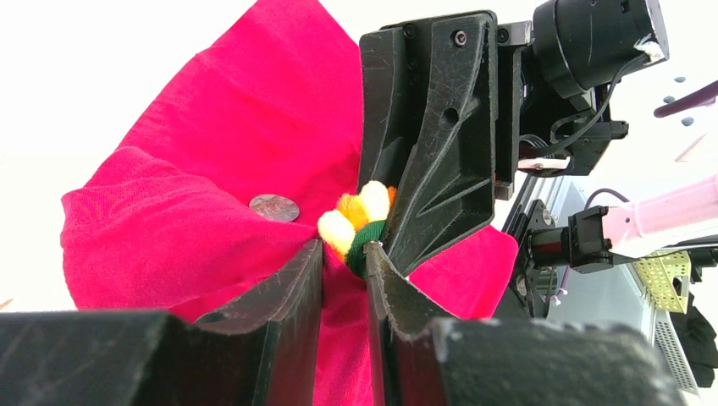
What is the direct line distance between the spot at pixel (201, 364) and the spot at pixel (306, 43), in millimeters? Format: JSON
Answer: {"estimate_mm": 418}
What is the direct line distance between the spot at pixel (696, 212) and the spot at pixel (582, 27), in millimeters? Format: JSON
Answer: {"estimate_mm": 329}
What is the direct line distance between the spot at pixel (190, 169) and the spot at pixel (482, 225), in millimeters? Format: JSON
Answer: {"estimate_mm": 236}
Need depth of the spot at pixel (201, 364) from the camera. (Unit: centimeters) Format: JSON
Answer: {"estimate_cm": 3.1}
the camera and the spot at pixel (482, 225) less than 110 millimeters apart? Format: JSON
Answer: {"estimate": false}
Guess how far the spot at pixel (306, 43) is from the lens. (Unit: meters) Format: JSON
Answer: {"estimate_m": 0.400}
